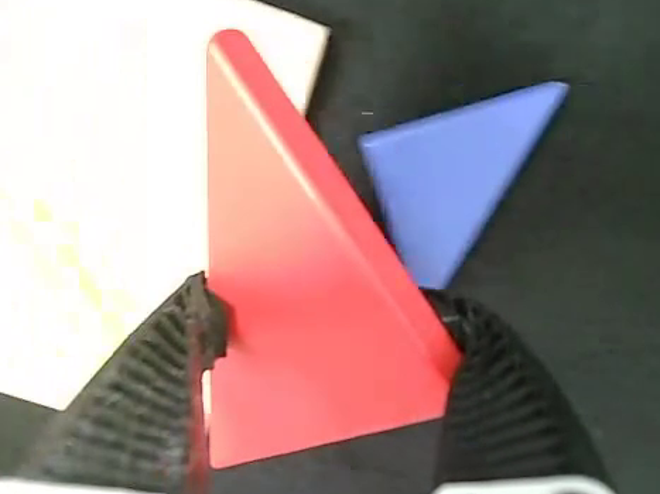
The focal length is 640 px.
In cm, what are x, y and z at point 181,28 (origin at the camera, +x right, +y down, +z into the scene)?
(-3.4, -5.0, 14.7)

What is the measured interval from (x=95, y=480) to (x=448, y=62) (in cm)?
11.4

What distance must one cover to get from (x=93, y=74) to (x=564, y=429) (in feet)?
0.414

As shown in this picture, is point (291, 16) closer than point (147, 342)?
No

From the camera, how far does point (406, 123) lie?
0.149 meters

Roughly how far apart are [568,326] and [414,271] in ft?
0.161

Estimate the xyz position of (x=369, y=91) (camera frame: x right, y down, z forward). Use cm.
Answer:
(1.0, -3.8, 15.3)

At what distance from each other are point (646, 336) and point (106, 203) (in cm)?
14.6

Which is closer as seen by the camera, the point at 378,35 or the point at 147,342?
the point at 147,342

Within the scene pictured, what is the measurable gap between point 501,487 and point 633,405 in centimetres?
12.0

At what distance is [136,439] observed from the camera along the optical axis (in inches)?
3.50

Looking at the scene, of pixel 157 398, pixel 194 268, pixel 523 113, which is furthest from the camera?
pixel 194 268

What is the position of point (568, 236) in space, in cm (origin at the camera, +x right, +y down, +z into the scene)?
(6.1, -0.3, 16.4)

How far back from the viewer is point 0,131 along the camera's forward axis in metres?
0.157

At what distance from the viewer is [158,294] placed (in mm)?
172

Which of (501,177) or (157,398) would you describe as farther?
(501,177)

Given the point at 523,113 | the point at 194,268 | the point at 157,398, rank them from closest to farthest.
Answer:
1. the point at 157,398
2. the point at 523,113
3. the point at 194,268

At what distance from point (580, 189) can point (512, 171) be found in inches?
0.92

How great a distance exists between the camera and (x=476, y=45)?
0.148 meters

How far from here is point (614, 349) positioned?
6.91 inches

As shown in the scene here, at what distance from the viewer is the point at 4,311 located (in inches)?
6.86

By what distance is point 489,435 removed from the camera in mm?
90

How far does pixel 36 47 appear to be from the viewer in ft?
0.491
